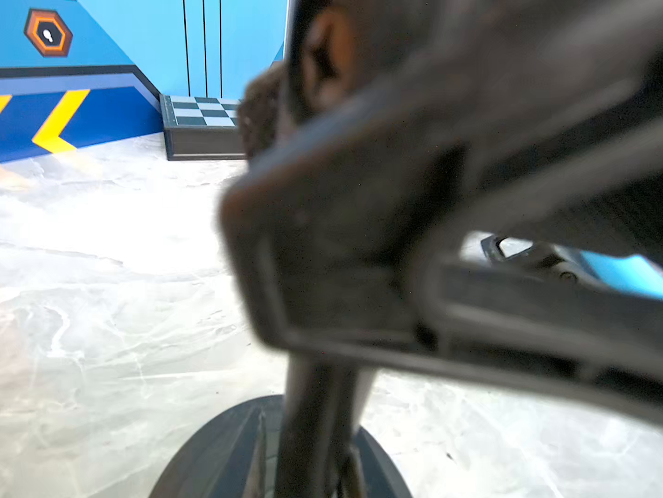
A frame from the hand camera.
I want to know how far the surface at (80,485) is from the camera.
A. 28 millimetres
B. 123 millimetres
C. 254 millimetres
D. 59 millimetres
B
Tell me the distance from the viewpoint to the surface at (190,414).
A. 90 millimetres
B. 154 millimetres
B
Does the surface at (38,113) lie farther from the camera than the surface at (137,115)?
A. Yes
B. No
B
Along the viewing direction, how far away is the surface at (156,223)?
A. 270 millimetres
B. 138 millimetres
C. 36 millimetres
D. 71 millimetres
A
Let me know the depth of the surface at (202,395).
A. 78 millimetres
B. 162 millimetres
B
